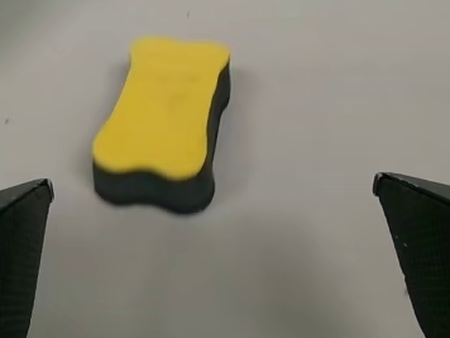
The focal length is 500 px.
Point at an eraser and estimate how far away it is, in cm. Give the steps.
Position in the image: (161, 120)
Edges: (110, 114), (217, 132)
Size in pixels = √((217 − 110)² + (132 − 114)²) = 109 px
Real size ≈ 3.3 cm
Depth = focal length × real size ÷ size in pixels = 500 × 3.3 ÷ 109 = 15.1 cm
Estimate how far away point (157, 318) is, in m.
0.121
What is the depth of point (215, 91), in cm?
16.0
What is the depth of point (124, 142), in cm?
14.7
